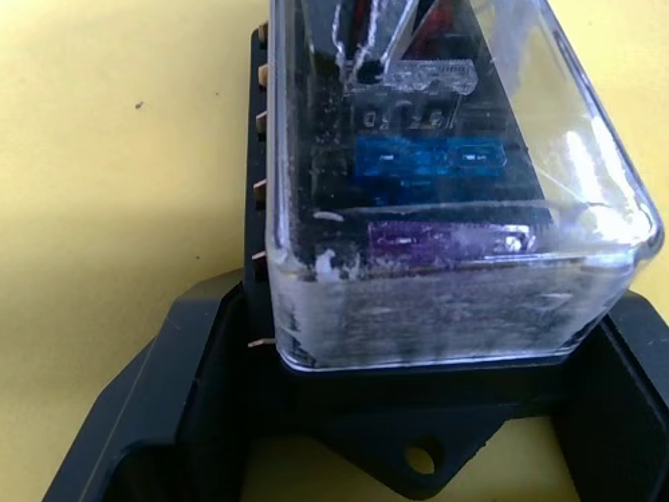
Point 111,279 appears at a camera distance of 103 mm.
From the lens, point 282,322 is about 65 mm away.
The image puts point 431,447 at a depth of 76 mm.
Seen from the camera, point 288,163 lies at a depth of 68 mm.
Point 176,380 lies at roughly 63 mm from the camera.
